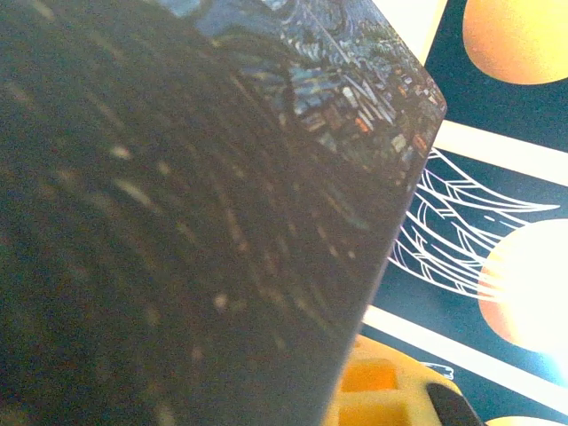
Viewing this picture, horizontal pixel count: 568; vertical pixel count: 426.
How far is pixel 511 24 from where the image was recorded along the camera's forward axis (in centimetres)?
45.8

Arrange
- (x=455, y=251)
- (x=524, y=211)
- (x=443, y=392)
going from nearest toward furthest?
(x=443, y=392) < (x=524, y=211) < (x=455, y=251)

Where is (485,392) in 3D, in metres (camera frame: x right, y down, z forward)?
(0.365, 0.319, 0.623)

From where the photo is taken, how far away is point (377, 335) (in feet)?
2.201

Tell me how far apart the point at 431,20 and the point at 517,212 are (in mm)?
305

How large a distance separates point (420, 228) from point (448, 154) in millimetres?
127

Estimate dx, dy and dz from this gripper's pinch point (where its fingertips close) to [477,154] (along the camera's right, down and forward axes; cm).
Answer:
(28.9, -12.4, 42.5)

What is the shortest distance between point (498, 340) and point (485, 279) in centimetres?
11.5

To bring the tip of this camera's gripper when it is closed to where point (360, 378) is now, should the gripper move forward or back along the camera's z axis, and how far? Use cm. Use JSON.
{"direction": "back", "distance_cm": 2.2}

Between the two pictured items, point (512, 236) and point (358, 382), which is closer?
point (358, 382)

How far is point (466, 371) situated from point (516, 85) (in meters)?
0.482

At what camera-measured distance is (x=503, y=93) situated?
48.4 centimetres

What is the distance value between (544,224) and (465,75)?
0.247 metres

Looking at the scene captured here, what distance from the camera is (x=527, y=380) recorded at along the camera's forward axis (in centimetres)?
58.9

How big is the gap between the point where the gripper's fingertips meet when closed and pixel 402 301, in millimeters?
591

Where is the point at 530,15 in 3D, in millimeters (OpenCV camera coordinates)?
(320, -257, 449)

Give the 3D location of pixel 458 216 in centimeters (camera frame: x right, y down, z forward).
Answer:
(27.9, 0.3, 55.4)

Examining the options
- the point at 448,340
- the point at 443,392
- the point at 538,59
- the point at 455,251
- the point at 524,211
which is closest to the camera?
the point at 443,392

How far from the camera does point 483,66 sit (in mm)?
483

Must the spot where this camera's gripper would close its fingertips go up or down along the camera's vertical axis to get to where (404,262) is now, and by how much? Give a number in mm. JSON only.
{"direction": "down", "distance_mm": 48}

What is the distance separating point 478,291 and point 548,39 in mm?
375

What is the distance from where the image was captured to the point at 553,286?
53.1 centimetres

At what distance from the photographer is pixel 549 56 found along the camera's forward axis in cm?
45.3

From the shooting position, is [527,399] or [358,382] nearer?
[358,382]

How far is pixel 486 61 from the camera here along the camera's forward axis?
0.480 meters

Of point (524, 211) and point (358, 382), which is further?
point (524, 211)

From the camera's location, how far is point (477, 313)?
1.929 ft
